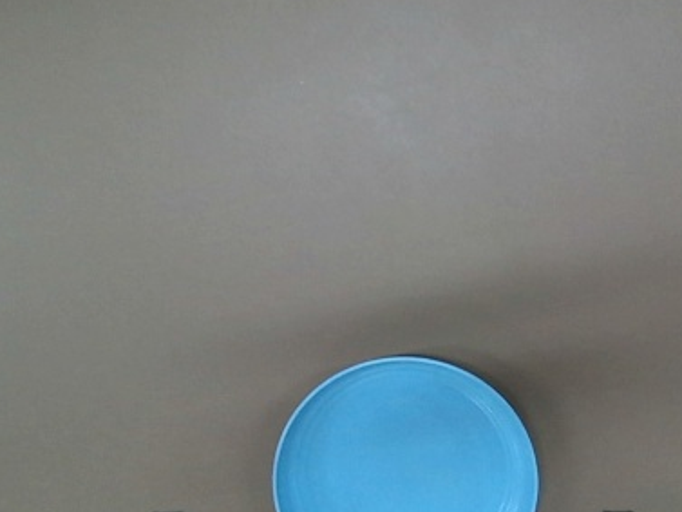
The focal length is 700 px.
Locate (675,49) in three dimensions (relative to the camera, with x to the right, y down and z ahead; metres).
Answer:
(0.241, -0.149, 0.478)

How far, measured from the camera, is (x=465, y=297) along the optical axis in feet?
1.708

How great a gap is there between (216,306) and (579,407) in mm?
288

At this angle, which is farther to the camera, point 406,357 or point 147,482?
point 147,482

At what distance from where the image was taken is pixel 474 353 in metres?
0.524

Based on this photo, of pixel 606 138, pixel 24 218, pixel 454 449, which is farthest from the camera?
pixel 24 218

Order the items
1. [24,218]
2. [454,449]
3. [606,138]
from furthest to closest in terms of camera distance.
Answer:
[24,218] > [454,449] > [606,138]

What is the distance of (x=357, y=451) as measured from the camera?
540mm

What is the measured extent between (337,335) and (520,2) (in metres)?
0.279

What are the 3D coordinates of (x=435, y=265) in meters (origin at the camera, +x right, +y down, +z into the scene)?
(0.071, 0.007, 0.521)

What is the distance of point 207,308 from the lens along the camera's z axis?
0.552 m

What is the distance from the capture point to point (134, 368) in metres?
0.565

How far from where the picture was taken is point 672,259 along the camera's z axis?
0.494m

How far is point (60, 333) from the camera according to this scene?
0.571 meters

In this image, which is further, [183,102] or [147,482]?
[147,482]

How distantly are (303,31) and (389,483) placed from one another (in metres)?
0.345

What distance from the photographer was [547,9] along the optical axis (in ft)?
1.605

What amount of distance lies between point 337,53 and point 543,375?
284 mm

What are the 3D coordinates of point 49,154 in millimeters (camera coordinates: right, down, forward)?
(-214, -75, 556)

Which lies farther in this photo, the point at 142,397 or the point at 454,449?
the point at 142,397

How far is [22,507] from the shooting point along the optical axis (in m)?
0.592

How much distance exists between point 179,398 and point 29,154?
0.705 ft

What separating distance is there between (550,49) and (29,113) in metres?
0.387
